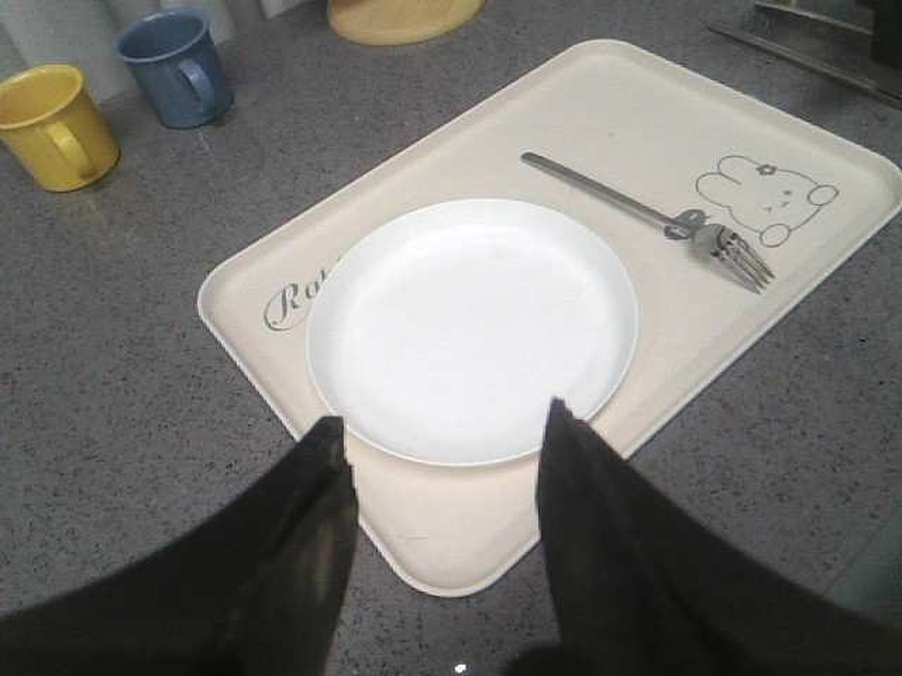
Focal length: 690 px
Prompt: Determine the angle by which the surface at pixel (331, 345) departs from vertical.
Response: Around 49 degrees.

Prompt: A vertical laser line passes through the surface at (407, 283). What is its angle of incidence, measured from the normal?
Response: Around 2 degrees.

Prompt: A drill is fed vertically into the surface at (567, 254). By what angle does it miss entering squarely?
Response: Around 29 degrees.

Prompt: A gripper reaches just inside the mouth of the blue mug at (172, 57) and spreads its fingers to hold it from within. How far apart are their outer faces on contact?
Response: Around 6.3 cm.

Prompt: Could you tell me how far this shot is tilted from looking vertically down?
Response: Around 37 degrees.

